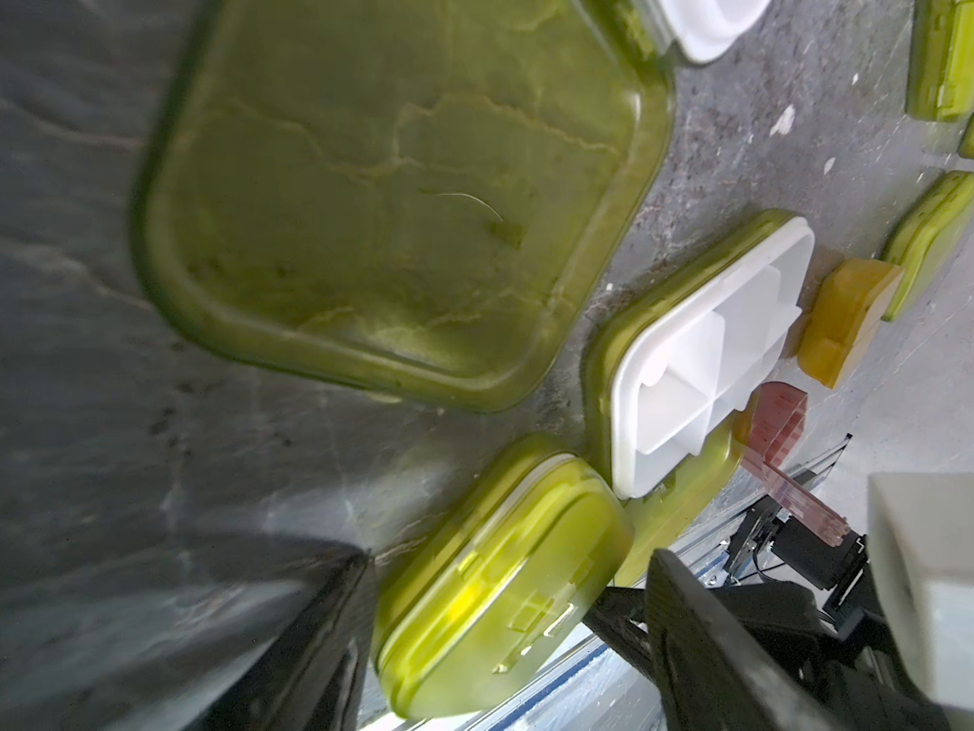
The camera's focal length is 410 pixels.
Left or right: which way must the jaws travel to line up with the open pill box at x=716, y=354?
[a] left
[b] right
[b] right

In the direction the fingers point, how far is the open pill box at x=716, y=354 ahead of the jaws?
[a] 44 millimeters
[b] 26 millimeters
[a] 44 millimeters

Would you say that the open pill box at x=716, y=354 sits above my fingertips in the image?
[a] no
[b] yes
[b] yes

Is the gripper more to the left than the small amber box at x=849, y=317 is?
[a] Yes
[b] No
[a] Yes

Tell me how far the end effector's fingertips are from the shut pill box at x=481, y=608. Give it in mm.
9 millimeters

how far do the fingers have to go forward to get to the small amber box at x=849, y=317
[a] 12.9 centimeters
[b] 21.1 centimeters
[a] 12.9 centimeters

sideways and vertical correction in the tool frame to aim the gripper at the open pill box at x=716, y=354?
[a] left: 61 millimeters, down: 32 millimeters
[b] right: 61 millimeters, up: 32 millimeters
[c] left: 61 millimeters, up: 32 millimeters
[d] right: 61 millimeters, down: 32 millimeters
[b] right: 61 millimeters, up: 32 millimeters

